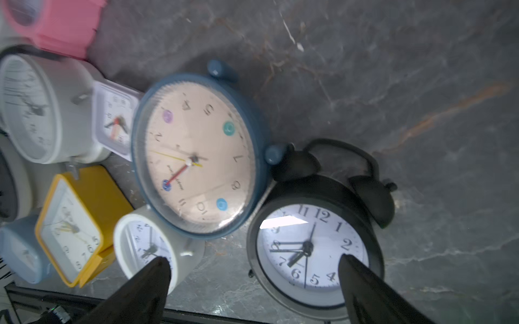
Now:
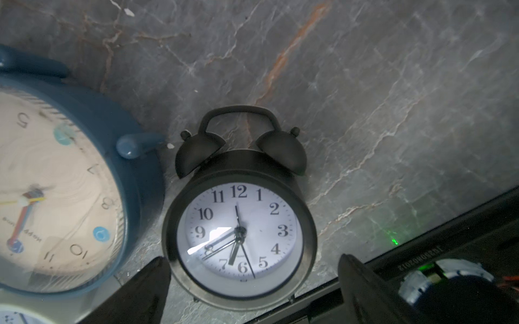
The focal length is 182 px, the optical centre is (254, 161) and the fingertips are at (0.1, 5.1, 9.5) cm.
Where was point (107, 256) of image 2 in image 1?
[218, 221]
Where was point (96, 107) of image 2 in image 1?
[256, 116]
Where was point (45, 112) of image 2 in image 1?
[232, 113]
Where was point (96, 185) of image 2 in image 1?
[234, 170]
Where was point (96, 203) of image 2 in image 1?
[229, 182]
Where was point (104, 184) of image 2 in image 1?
[240, 172]
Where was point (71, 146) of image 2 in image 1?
[231, 138]
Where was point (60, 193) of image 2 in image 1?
[208, 165]
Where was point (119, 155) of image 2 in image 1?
[264, 159]
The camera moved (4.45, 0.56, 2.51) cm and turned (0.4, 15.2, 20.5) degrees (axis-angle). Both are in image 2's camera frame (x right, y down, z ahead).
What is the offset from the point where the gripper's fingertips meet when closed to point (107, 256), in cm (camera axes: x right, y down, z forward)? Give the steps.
Match in image 1: (218, 221)
Lens distortion: small
With the camera's turn undone = (218, 221) rotated by (-0.4, -15.2, -20.5) degrees = (191, 245)
Disparity in x = 191 - 107 = 84 px
Pixels from centre = 191 - 254 = -63 px
Depth = (focal length * move right - pixels from centre * move ahead) / disparity = (182 * 4.45 - (-63) * 2.51) / 84 = (809.9 - (-158.13)) / 84 = 968.03 / 84 = 11.5 cm
Right of the camera ~ -9.3 cm
Down from the camera ~ 5.6 cm
Offset = (right, down, depth) - fingertips = (-9.3, 5.6, 11.5) - (0.1, 5.1, 9.5) = (-9.4, 0.5, 2.0) cm
If I closed now, would that point be between the fingertips? no
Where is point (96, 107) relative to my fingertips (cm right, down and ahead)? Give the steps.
Match in image 1: (256, 116)
Lens distortion: small
With the camera's turn undone = (256, 116) rotated by (-0.4, -15.2, -20.5) degrees = (191, 126)
Disparity in x = 191 - 96 = 95 px
Pixels from centre = 191 - 254 = -63 px
Depth = (focal length * move right - pixels from centre * move ahead) / disparity = (182 * 4.45 - (-63) * 2.51) / 95 = (809.9 - (-158.13)) / 95 = 968.03 / 95 = 10.2 cm
Right of the camera ~ -8.9 cm
Down from the camera ~ -2.8 cm
Offset = (right, down, depth) - fingertips = (-8.9, -2.8, 10.2) - (0.1, 5.1, 9.5) = (-9.0, -7.9, 0.7) cm
If I closed now, would that point be between the fingertips? no
